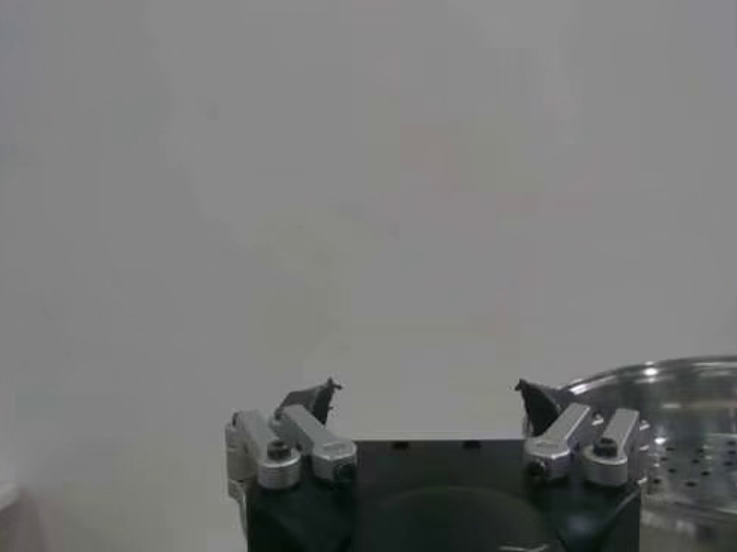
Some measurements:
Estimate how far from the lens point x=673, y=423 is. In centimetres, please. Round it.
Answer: The depth of point x=673, y=423 is 43 centimetres.
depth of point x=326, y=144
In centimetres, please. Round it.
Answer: The estimated depth of point x=326, y=144 from the camera is 65 centimetres.
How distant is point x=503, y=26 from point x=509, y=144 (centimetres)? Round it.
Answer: The 3D distance between point x=509, y=144 and point x=503, y=26 comes to 15 centimetres.
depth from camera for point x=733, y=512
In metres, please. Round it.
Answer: Point x=733, y=512 sits 0.21 metres from the camera.
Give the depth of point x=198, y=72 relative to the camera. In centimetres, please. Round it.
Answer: The range from the camera to point x=198, y=72 is 64 centimetres.
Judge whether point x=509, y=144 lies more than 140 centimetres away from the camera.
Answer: no
